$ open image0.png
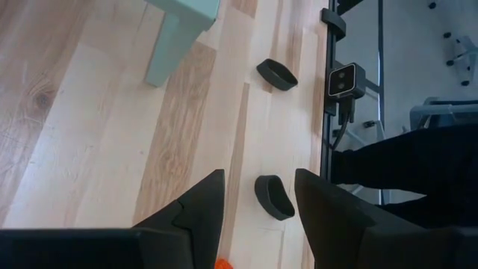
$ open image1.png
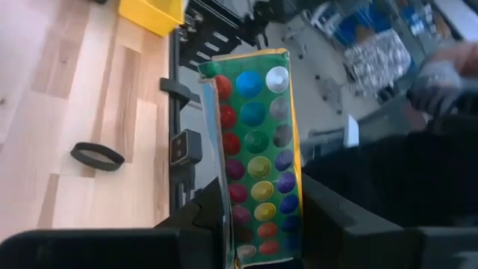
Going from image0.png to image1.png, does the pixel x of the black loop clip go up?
No.

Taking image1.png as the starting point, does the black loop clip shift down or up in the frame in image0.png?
Up.

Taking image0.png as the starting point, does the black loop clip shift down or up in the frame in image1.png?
Down.

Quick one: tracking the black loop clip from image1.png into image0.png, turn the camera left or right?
Right.

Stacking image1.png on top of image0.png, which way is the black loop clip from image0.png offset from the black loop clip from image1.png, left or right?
Right.

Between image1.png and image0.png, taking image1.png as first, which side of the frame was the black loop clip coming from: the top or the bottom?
The bottom.

